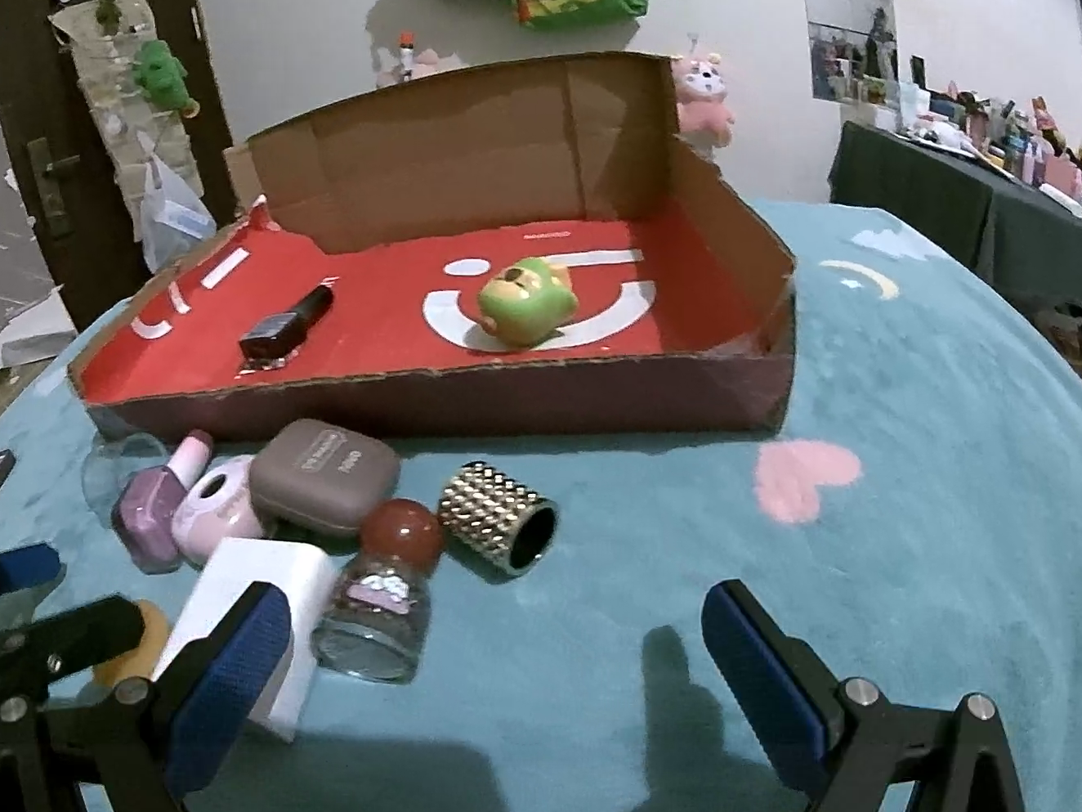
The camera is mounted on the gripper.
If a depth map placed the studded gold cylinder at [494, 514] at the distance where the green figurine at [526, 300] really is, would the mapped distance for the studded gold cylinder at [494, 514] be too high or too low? too high
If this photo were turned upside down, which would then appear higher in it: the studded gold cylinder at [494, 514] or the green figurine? the studded gold cylinder
